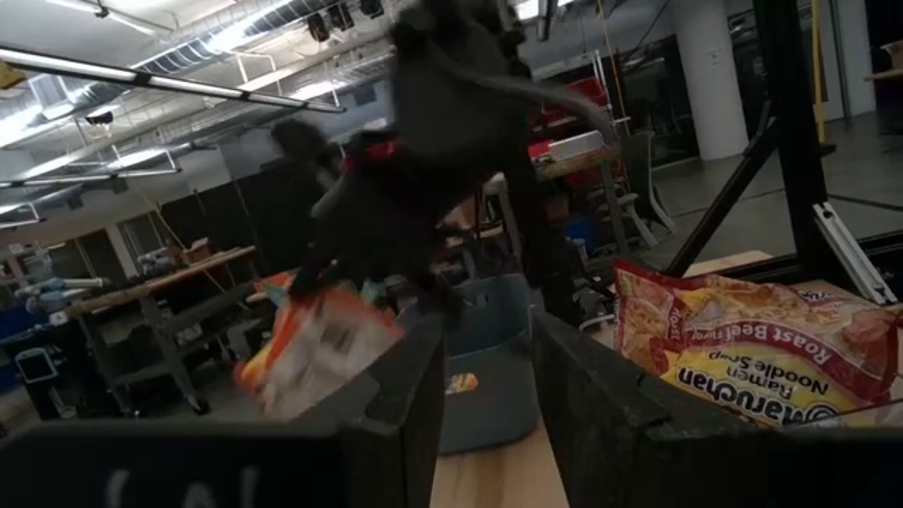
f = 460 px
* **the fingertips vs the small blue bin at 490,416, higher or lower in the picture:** Higher.
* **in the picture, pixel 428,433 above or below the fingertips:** Below.
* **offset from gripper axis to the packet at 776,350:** Right: 8 inches, then down: 4 inches.
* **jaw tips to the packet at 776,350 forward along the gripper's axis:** 6 inches.
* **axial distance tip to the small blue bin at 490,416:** 12 inches.
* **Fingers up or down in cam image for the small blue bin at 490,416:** Down.
